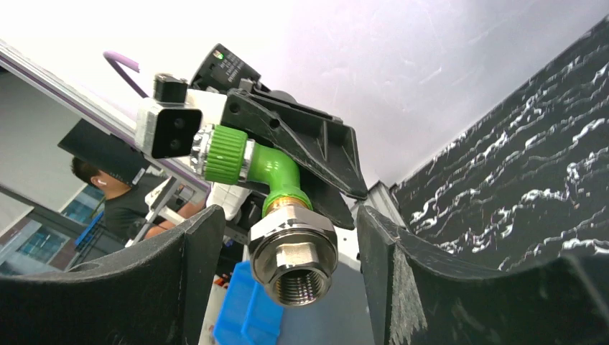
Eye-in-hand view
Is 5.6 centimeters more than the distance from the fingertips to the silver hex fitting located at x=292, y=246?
yep
